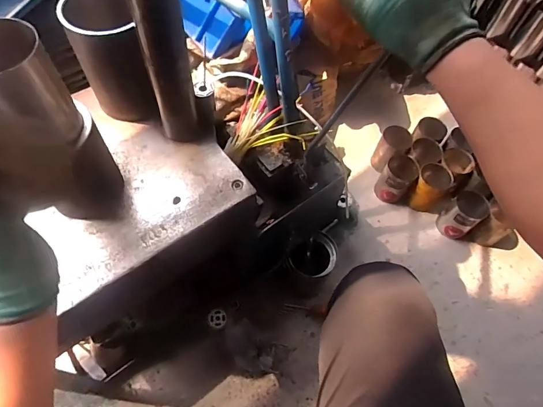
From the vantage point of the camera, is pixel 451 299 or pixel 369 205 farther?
pixel 369 205

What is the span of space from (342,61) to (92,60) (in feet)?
2.760

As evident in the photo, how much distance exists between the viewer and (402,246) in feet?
3.509

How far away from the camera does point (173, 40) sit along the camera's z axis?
527 millimetres

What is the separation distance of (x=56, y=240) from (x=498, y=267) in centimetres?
107.9

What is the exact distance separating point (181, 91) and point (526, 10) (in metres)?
1.280

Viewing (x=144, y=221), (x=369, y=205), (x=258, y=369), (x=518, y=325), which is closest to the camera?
(x=144, y=221)

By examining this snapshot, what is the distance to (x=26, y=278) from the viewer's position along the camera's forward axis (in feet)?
1.028

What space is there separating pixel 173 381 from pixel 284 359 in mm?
263

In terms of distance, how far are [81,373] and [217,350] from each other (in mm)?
298

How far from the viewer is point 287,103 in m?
0.700

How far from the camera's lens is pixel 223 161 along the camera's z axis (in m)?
0.674

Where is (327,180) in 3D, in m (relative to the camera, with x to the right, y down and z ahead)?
(0.131, -0.054, 0.904)

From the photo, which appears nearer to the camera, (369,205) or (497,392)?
(497,392)

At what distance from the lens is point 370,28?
14.69 inches

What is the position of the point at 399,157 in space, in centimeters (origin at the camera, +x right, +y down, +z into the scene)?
(38.2, -13.8, 113.9)

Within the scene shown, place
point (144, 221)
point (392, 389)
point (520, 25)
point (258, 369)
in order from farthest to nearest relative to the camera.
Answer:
point (520, 25) > point (258, 369) > point (144, 221) > point (392, 389)

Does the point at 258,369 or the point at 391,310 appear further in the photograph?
the point at 258,369

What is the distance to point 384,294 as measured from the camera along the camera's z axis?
0.497m

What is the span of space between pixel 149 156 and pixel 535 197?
0.560 meters

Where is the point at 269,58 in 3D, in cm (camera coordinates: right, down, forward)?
(-0.4, -25.4, 67.2)

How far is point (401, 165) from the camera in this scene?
1144 mm

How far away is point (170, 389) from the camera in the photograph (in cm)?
88.1
